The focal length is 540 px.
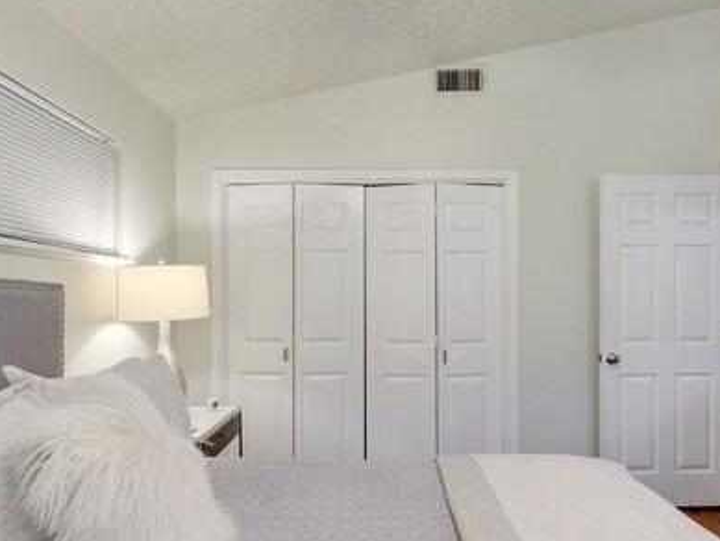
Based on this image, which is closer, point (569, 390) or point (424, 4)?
point (424, 4)

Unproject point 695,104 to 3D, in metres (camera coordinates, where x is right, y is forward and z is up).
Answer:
(2.08, 3.39, 1.02)

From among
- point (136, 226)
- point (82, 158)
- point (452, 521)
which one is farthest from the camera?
point (136, 226)

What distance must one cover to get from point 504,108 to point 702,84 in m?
1.23

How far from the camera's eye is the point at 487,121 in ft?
11.3

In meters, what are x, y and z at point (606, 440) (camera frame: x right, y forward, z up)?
(1.49, 3.14, -1.02)

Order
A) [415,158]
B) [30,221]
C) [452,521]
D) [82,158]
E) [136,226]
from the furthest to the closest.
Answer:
[415,158] → [136,226] → [82,158] → [30,221] → [452,521]

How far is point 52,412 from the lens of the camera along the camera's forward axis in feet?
3.65

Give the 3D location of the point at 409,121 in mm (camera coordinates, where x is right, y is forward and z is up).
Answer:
(320, 3478, 923)

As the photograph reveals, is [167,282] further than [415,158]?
No

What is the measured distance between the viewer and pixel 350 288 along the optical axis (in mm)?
3436

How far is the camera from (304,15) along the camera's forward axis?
2659mm

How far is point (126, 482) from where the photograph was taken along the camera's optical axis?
1.01m

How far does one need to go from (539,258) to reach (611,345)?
26.8 inches

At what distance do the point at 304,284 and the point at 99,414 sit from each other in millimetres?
2314

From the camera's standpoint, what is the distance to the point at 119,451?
3.43 feet

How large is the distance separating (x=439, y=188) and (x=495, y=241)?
49 cm

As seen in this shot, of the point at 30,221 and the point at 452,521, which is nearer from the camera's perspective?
the point at 452,521

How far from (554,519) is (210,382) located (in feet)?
8.44

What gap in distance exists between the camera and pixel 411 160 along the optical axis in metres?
3.45

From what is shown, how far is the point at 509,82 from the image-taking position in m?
3.46

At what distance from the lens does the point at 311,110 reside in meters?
3.51

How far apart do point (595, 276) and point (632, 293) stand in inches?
9.5
